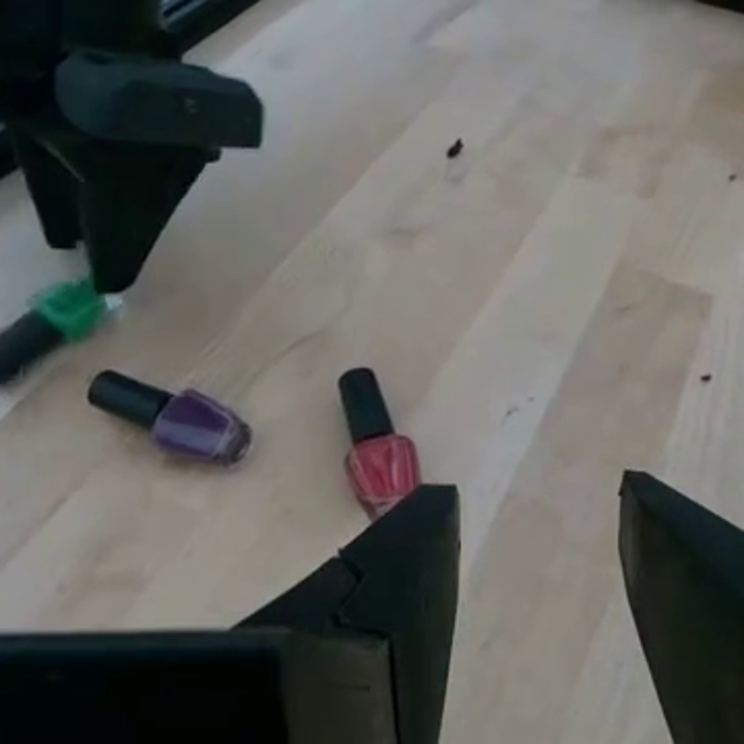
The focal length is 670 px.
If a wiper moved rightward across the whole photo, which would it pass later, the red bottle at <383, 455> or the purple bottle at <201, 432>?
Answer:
the red bottle
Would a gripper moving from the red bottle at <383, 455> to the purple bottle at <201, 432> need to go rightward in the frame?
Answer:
no
